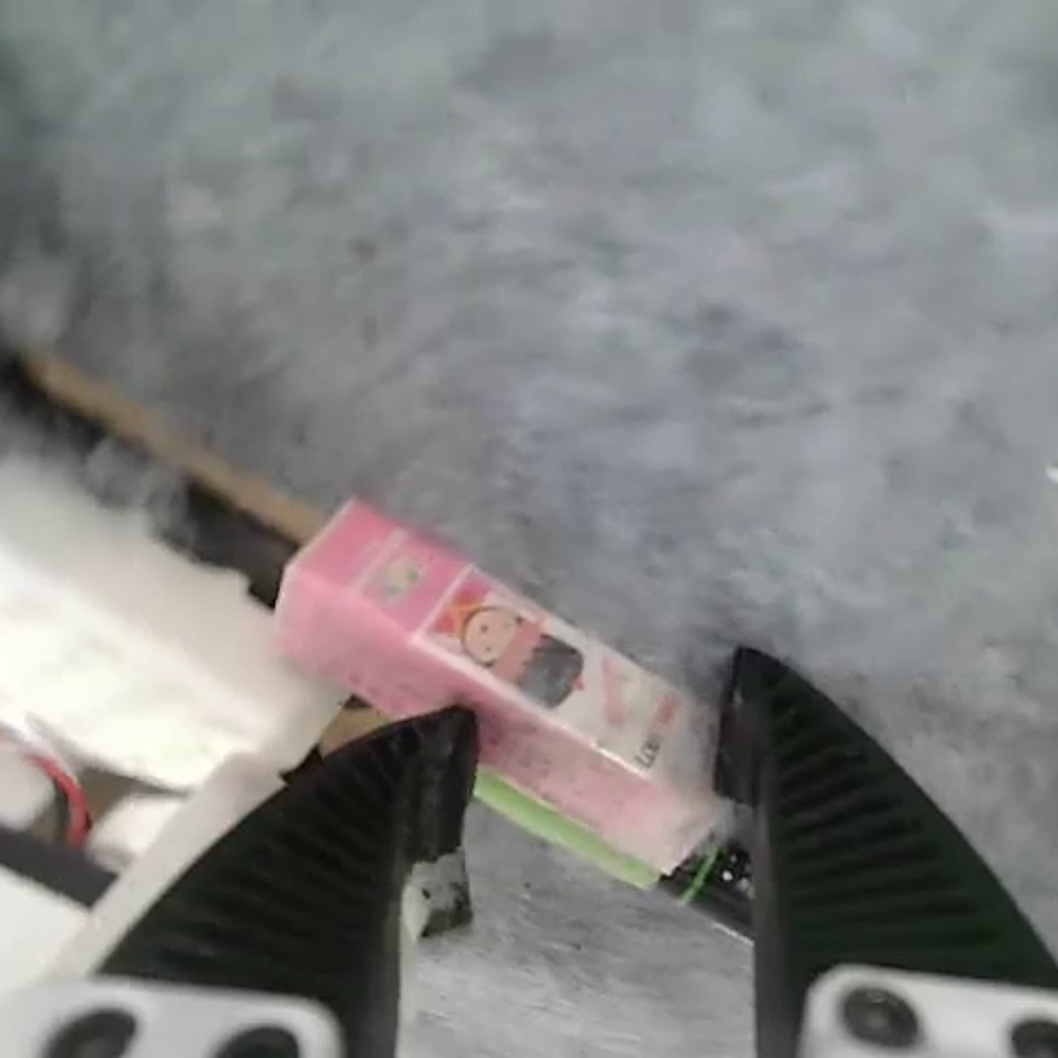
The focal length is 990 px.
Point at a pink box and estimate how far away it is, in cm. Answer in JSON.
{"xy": [391, 616], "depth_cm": 13.4}
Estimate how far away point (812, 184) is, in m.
0.096
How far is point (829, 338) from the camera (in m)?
0.104
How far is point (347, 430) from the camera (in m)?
0.132
